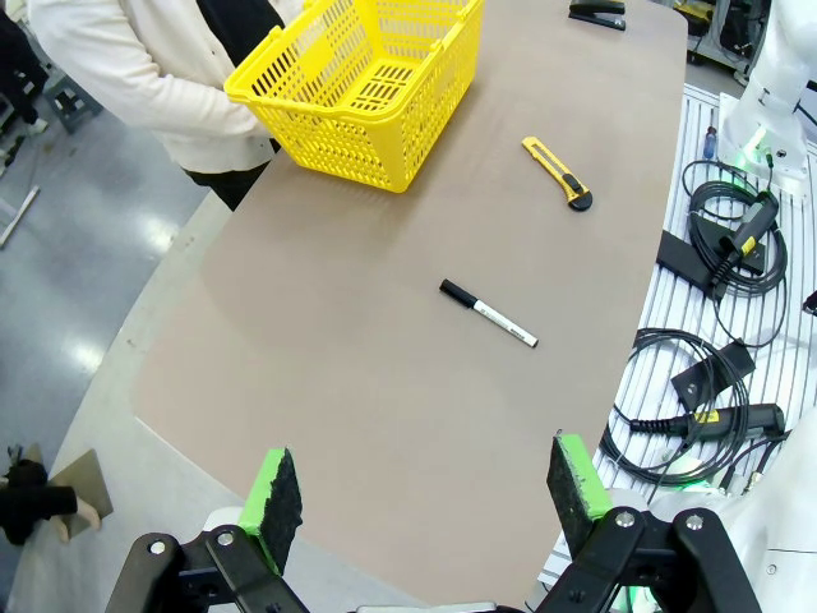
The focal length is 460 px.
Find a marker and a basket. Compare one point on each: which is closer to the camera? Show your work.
Marker: pixel (449, 287), depth ~ 55.8 cm
Basket: pixel (359, 86), depth ~ 73.2 cm
Depths: 55.8 < 73.2
Answer: marker
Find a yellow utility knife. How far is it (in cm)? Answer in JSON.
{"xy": [580, 198], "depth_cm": 57.9}
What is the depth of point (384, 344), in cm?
55.4
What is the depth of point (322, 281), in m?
0.601
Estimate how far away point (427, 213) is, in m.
0.617
